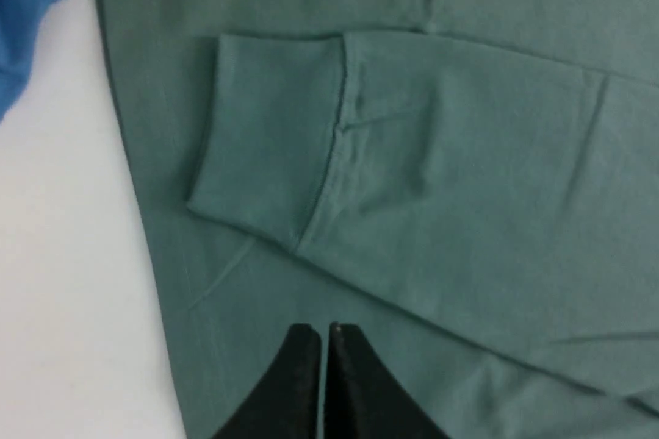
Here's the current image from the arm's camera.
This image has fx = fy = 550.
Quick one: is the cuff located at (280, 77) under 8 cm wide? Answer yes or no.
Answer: yes
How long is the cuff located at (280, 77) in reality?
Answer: Roughly 8.6 cm at its longest.
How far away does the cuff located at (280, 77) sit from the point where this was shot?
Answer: 24.3 cm, roughly.
